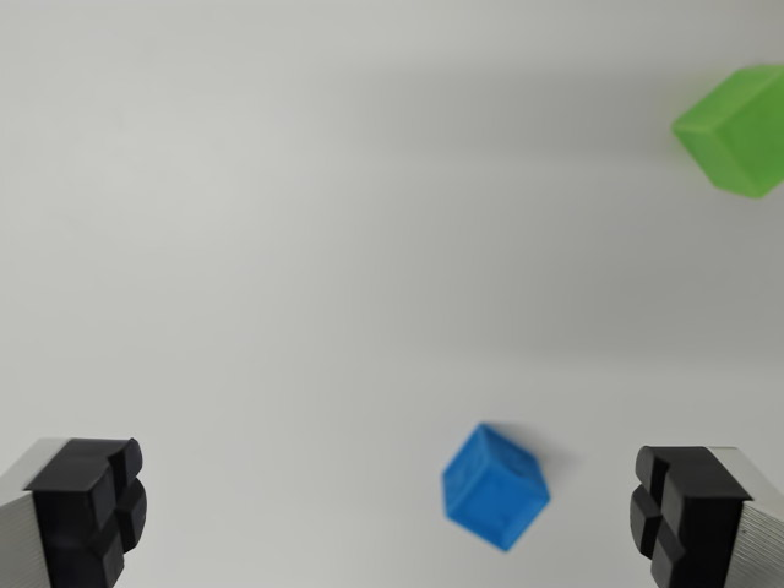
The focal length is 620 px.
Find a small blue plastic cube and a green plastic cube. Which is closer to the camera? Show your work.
Small blue plastic cube: at (495, 486), depth ~ 43.1 cm
Green plastic cube: at (736, 130), depth ~ 35.9 cm
Depths: 35.9 < 43.1
Closer to the camera: green plastic cube
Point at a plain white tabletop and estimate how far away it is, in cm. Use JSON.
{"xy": [306, 245], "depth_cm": 43.3}
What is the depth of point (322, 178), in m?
0.421
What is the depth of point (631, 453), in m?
0.478
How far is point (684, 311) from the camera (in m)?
0.445
